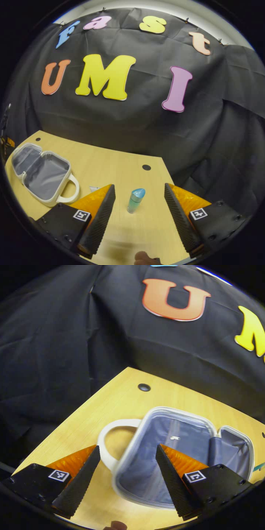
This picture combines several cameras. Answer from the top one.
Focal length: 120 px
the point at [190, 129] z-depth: 78.1cm
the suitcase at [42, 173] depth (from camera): 40.3cm
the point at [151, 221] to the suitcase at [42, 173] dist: 53.1cm
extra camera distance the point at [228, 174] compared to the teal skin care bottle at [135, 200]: 31.0cm
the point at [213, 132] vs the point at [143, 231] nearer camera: the point at [143, 231]
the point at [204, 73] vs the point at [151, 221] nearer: the point at [151, 221]
